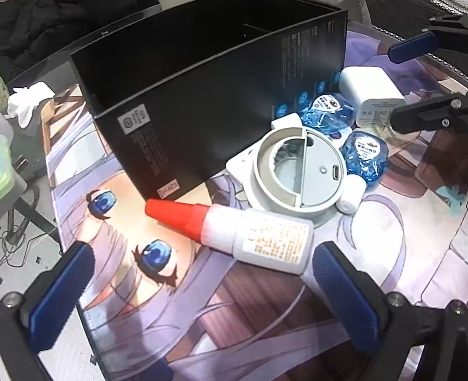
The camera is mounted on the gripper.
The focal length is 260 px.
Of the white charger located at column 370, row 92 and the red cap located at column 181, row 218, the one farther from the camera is the white charger.
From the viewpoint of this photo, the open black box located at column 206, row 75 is 11 cm away.
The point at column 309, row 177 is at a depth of 13 cm.
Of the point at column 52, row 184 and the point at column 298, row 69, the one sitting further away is the point at column 52, row 184.
